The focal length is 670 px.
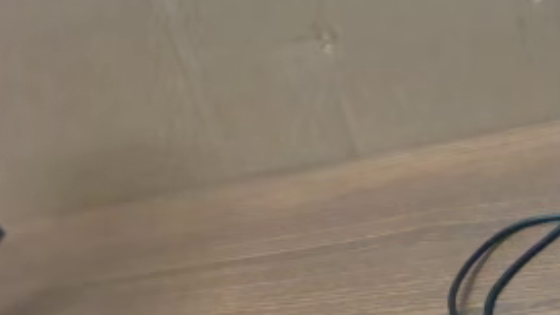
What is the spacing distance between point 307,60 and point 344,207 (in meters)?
0.15

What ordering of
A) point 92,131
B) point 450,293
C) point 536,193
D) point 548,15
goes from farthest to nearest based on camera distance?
point 92,131 → point 548,15 → point 536,193 → point 450,293

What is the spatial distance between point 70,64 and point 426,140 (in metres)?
0.37

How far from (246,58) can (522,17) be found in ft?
0.85

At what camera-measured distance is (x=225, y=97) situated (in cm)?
67.5

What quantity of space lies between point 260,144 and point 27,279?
0.26 meters

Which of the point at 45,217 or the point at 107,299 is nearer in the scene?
the point at 107,299

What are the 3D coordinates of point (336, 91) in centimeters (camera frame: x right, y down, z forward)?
(5.5, -6.3, 63.7)

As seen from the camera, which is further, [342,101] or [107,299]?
[342,101]

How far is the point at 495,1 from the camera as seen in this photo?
0.56 m

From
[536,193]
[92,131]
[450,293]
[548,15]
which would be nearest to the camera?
[450,293]

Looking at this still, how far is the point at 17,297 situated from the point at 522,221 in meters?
0.45

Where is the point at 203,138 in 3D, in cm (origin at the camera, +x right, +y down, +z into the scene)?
(-7.8, -2.0, 70.3)

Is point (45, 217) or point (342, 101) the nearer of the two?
point (342, 101)

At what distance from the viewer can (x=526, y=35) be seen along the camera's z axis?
22.21 inches

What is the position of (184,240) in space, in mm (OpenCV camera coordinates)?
(-85, 76, 616)

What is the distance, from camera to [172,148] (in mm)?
718

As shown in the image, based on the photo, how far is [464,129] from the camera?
616 mm

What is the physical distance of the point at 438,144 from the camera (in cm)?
62.6

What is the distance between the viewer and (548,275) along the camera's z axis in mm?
395

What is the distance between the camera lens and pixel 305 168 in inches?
26.61

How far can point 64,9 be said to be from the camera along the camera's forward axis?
683 millimetres

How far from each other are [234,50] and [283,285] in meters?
0.26
